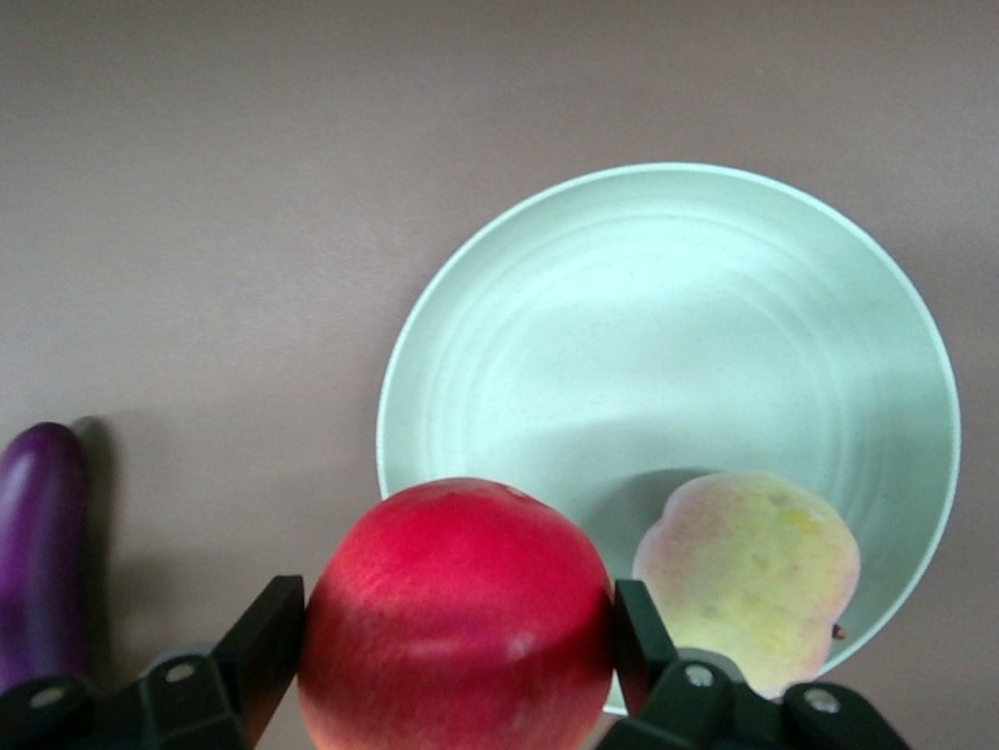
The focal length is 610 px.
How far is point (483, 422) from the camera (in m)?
0.27
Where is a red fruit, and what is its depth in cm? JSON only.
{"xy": [459, 616], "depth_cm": 12.2}
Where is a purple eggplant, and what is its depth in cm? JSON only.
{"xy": [42, 467], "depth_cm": 27.0}
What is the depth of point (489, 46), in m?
0.25
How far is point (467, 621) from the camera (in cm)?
12.2
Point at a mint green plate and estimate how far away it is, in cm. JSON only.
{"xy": [653, 327], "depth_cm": 25.8}
